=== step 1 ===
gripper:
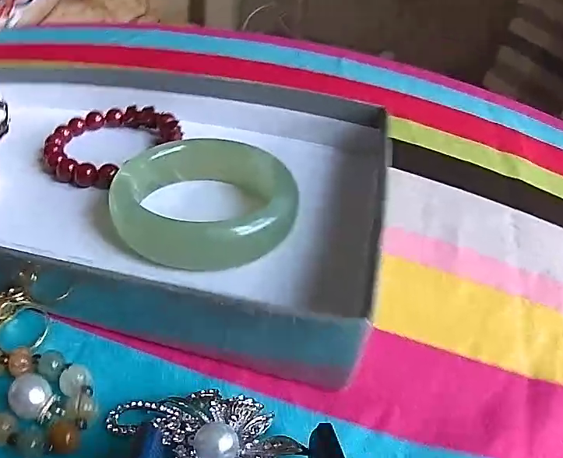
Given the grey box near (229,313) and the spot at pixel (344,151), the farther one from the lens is the spot at pixel (344,151).
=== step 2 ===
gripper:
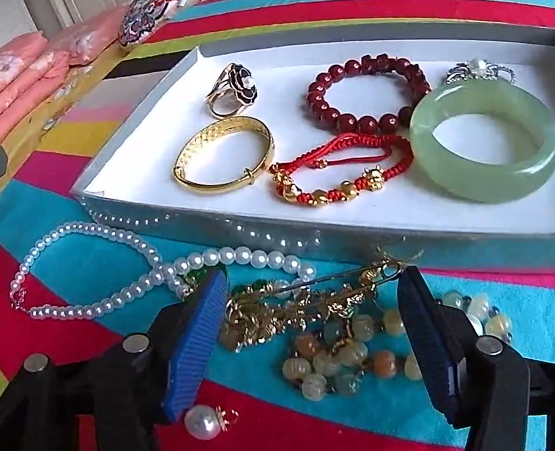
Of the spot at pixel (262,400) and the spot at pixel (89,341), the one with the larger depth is the spot at pixel (89,341).
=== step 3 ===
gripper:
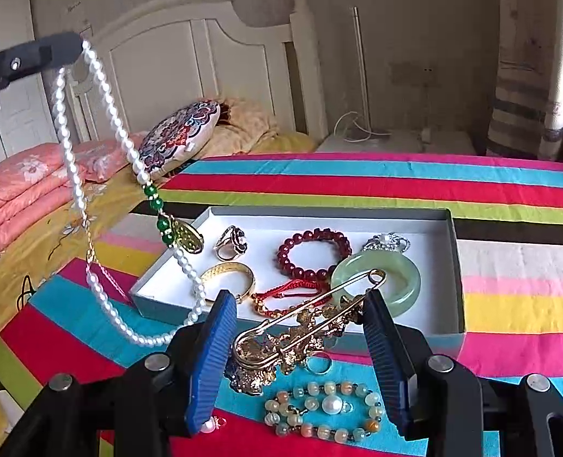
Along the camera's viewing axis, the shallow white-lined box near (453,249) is 287 millimetres out.
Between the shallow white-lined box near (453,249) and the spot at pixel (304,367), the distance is 174 millimetres.
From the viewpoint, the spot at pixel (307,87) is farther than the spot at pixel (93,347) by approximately 878 millimetres.
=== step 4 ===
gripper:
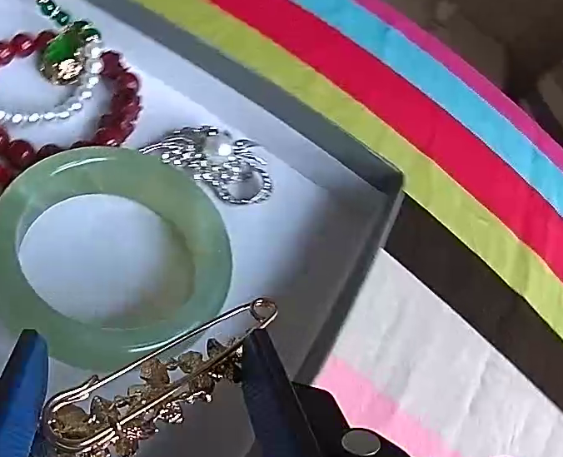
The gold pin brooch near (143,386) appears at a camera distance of 116 millimetres.
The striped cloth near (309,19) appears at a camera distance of 335 millimetres.
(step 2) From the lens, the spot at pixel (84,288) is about 186 millimetres away.
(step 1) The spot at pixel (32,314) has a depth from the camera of 156 millimetres.
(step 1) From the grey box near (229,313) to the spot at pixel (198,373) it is 26 millimetres.
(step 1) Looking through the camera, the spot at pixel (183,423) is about 125 millimetres away.
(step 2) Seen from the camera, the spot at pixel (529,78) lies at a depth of 180 millimetres.
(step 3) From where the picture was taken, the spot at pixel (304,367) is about 240 millimetres away.
